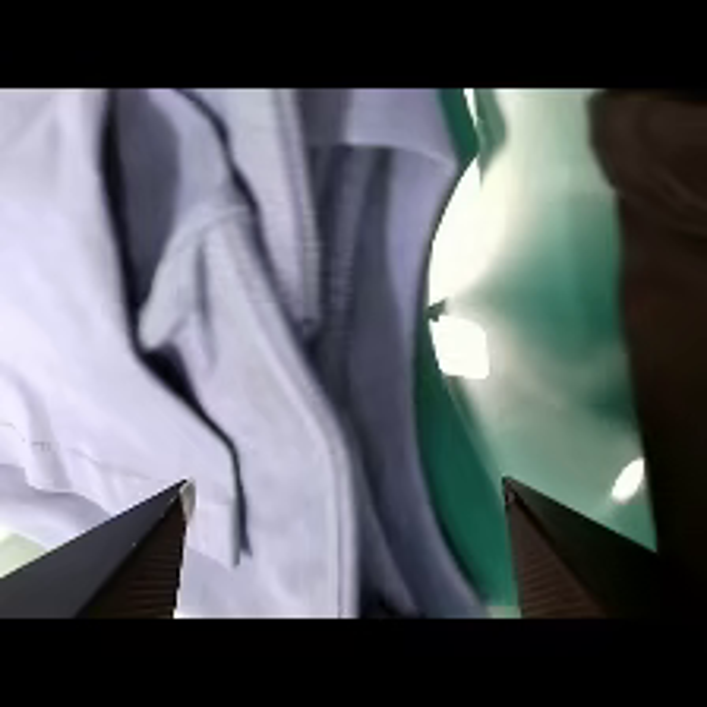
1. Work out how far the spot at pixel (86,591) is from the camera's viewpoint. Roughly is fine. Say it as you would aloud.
one hundred fifteen millimetres
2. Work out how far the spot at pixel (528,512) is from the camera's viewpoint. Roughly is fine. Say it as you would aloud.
one hundred forty-six millimetres
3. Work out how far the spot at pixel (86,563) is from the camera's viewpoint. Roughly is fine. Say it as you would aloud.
one hundred twenty-three millimetres
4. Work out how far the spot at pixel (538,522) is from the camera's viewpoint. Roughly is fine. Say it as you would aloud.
one hundred forty millimetres
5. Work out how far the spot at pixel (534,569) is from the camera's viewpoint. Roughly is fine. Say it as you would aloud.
one hundred forty-five millimetres
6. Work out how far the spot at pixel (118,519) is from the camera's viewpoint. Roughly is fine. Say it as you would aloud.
one hundred forty-four millimetres
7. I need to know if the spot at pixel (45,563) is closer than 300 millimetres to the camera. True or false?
true
